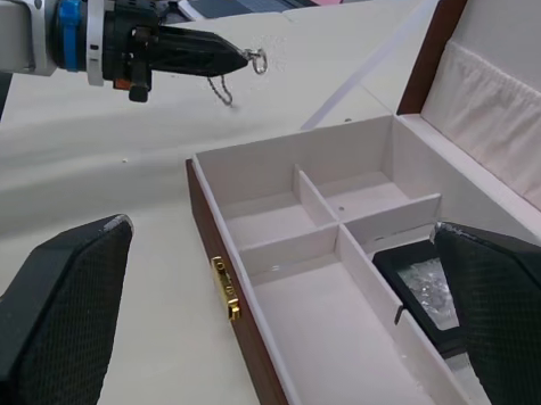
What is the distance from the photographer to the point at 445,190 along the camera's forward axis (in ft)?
0.995

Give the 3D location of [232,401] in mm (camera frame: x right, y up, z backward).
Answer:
(-20, -104, -231)

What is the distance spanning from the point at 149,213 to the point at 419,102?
8.90 inches

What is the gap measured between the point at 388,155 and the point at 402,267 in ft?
0.351

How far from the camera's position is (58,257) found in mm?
70

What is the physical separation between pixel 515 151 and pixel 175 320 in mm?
233

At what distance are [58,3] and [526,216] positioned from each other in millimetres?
333

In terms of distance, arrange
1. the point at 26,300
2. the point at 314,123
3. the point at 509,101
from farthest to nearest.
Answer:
1. the point at 314,123
2. the point at 509,101
3. the point at 26,300

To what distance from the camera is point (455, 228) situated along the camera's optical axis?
3.78 inches

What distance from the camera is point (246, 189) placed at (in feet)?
1.084

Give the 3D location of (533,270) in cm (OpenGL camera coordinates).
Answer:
(4.3, -1.1, -7.4)

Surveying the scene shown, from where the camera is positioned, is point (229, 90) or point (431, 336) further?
point (229, 90)

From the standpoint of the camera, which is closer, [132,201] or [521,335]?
[521,335]

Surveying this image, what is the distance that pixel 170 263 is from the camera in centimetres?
30.2

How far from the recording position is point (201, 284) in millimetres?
289

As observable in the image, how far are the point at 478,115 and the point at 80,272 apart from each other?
29.5 cm

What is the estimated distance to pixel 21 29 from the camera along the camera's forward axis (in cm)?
28.7

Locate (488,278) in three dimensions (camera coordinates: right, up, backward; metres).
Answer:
(0.040, -0.014, -0.083)

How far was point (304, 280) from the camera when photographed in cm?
28.4

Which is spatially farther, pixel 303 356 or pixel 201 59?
pixel 201 59

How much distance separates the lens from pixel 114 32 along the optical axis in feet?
0.979

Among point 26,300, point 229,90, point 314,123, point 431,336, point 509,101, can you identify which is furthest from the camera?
point 229,90

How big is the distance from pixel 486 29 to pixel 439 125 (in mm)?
72
